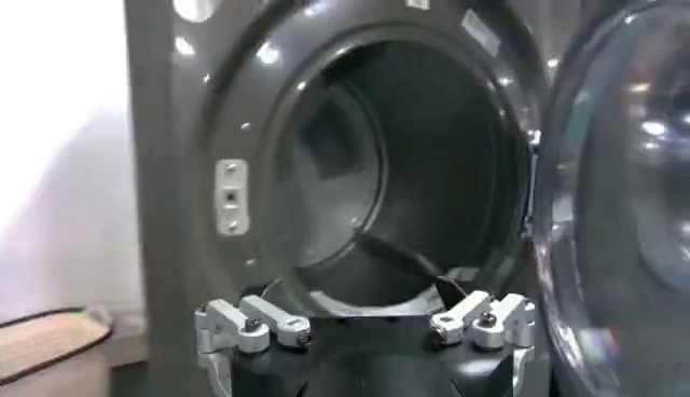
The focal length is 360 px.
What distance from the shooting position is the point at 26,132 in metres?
0.977

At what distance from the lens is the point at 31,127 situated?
3.217ft

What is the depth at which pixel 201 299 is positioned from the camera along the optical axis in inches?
14.69

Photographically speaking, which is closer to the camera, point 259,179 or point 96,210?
point 259,179

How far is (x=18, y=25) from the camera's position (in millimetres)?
945

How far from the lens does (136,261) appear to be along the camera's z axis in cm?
112.1

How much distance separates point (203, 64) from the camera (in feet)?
1.164

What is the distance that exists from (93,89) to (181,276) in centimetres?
97.4

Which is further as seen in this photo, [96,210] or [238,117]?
[96,210]

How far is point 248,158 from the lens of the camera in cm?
39.8

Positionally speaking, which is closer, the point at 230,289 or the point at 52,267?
the point at 230,289

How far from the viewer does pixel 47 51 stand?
0.979 m

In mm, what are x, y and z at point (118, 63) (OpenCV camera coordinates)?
(-683, -419, 1057)

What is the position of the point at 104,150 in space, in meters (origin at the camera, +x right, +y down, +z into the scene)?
(-0.730, -0.159, 1.066)

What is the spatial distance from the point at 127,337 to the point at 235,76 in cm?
104.7

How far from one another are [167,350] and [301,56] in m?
0.358

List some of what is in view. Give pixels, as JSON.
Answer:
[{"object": "door", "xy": [624, 193]}]

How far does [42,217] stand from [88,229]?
114mm
